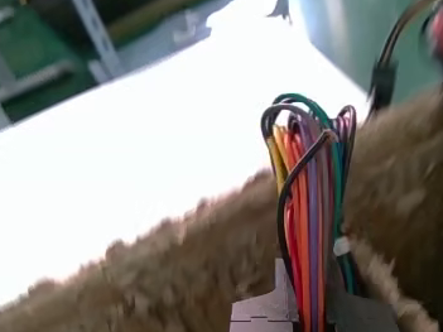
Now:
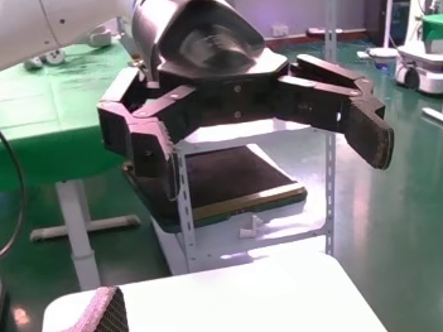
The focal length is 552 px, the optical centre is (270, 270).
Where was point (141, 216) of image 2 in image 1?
[70, 59]
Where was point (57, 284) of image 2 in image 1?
out of view
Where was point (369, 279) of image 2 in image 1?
[347, 65]
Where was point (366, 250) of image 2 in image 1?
[338, 32]
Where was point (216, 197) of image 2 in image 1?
[133, 2]
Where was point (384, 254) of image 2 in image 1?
[360, 31]
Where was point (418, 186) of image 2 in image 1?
out of view
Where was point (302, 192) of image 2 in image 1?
out of view
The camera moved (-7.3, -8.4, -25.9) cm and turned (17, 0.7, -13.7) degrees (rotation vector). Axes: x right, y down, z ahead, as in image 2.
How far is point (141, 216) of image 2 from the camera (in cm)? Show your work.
In image 1: (70, 59)
Lens distortion: small
Corrected for the turn = (70, 59) rotated by (-17, -0.7, 13.7) degrees = (111, 192)
Shift in x = 111 - 141 = -30 px
Pixels from centre = 111 - 270 = -159 px
Depth = (focal length * move right - pixels from centre * move ahead) / shift = (552 * (-7.3) - (-159) * (-25.9)) / (-30) = (-4029.6 - 4118.1) / (-30) = -8147.7 / (-30) = 271.6 cm
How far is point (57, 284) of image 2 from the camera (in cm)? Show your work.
In image 1: out of view, so can't triangulate
Depth by eye ~ 228.0 cm
